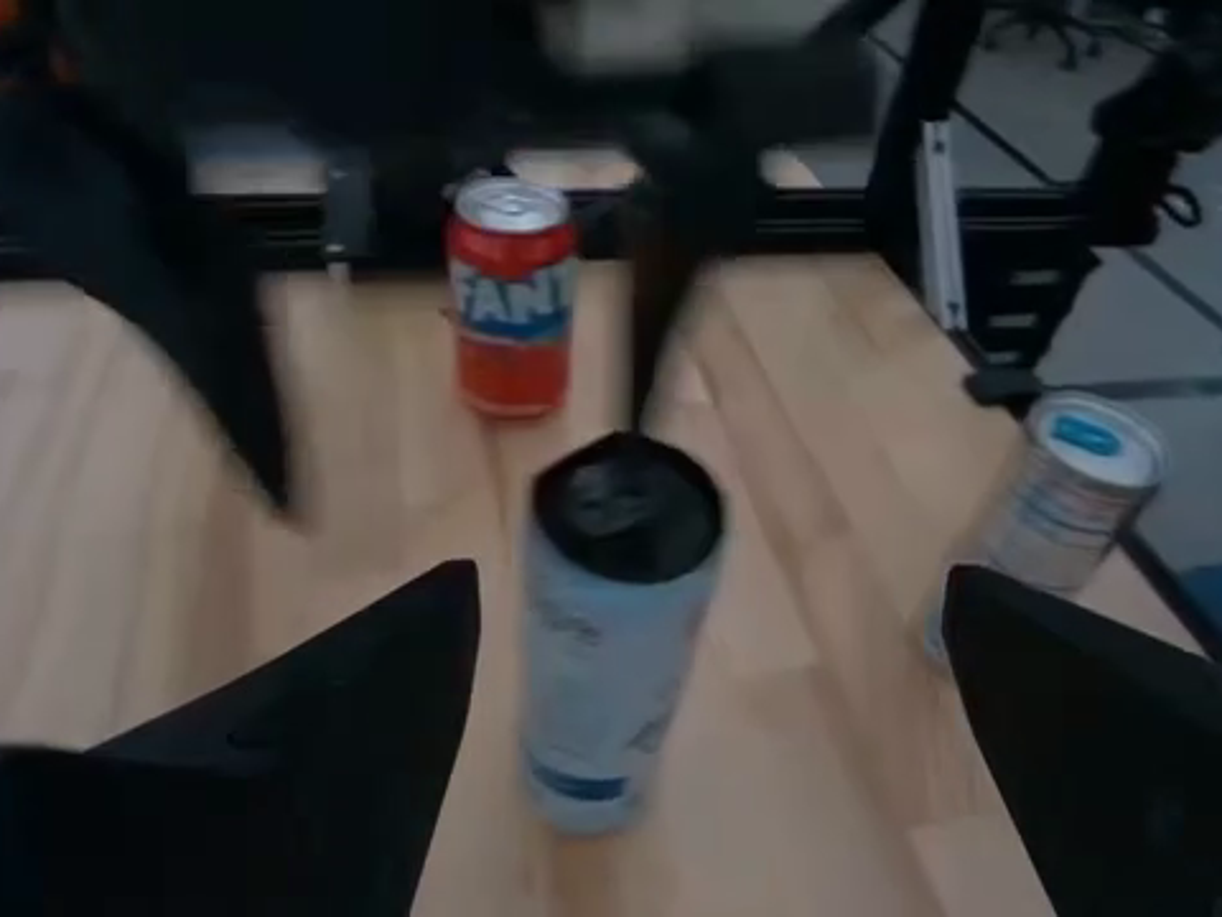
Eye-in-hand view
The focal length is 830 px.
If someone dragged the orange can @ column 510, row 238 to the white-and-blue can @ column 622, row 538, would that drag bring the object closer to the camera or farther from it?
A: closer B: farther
A

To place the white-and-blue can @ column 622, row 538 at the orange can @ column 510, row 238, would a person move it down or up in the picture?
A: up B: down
A

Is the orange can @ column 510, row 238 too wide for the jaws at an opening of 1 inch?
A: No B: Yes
B

